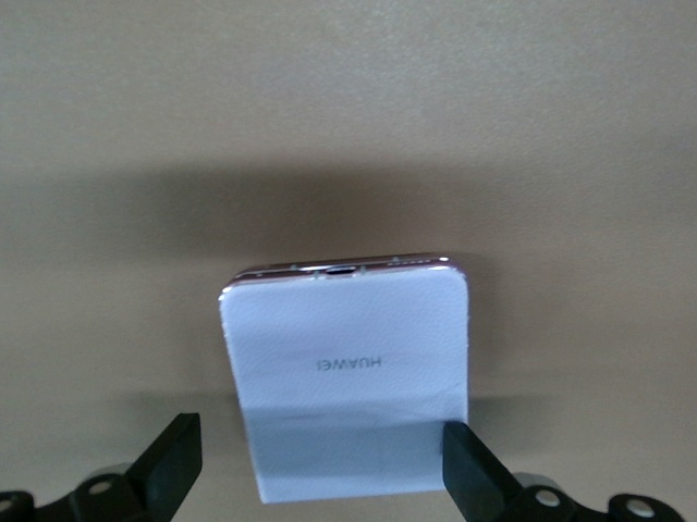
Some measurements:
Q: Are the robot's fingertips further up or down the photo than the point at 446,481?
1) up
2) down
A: 1
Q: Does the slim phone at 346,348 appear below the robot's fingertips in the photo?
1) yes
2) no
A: 2
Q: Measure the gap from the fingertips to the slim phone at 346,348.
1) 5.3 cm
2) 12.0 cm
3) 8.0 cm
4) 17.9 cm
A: 1
